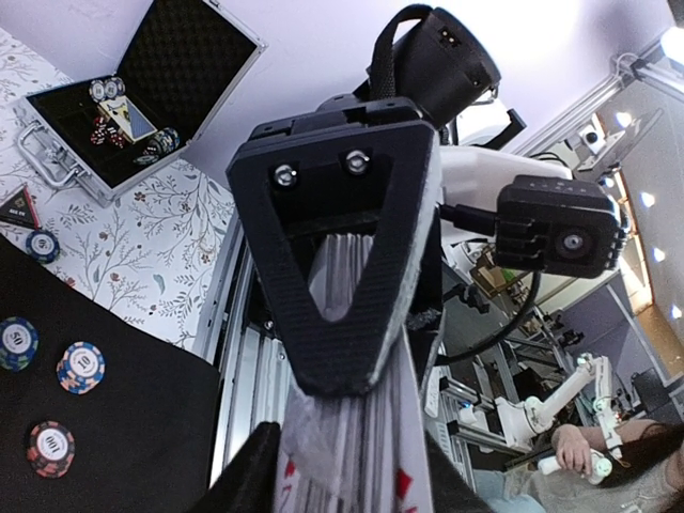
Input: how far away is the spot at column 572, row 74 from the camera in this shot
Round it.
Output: 0.54 meters.
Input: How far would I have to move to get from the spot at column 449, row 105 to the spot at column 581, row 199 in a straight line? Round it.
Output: 0.09 meters.
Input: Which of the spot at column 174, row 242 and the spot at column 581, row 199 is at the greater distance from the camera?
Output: The spot at column 174, row 242.
